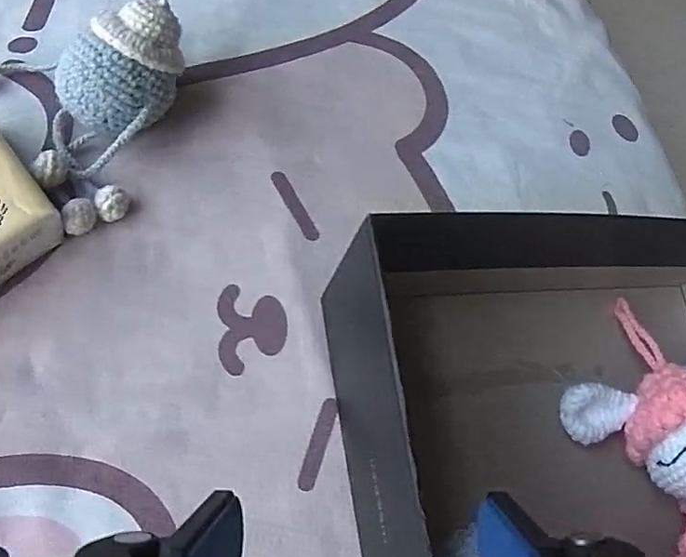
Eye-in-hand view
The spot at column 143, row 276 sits 271 millimeters from the camera.
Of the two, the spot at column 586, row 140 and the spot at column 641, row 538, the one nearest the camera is the spot at column 641, row 538.
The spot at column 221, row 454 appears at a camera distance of 249 millimeters.
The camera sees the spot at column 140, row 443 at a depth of 244 millimeters.
